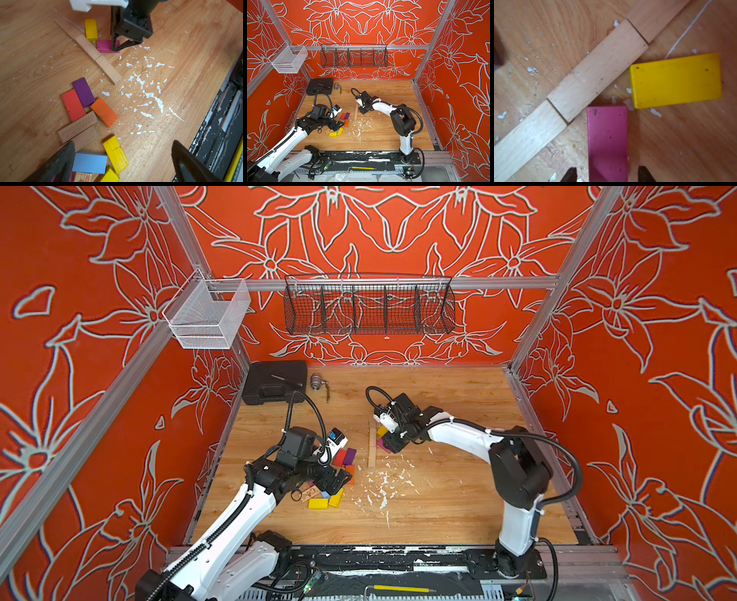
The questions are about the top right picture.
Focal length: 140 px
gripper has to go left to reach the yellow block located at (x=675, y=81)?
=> no
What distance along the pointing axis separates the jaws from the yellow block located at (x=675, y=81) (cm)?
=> roughly 3.1 cm
